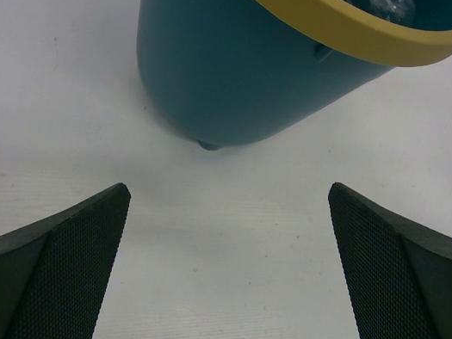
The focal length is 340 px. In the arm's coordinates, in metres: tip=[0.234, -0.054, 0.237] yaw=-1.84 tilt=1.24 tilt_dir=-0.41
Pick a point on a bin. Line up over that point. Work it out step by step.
Bin: pixel (248, 46)
Spot straight below the gripper: (149, 248)
Error right in the picture ≈ 0.017 m
Error up in the picture ≈ 0.098 m
Picture right, in the arm's axes = (cos(yaw), sin(yaw)) = (cos(-1.84), sin(-1.84)) = (-0.266, -0.964)
Picture up, in the arm's axes = (-sin(yaw), cos(yaw)) = (0.964, -0.266)
Move = error right * picture right + error up * picture up = 0.017 * (-0.266, -0.964) + 0.098 * (0.964, -0.266) = (0.090, -0.042) m
Target = tip + move = (0.234, -0.054) + (0.090, -0.042) = (0.324, -0.096) m
Length of the move = sqrt(0.090^2 + (-0.042)^2) = 0.099 m
Lined up before the move (within 0.02 m)? 0.099 >= 0.02, so no
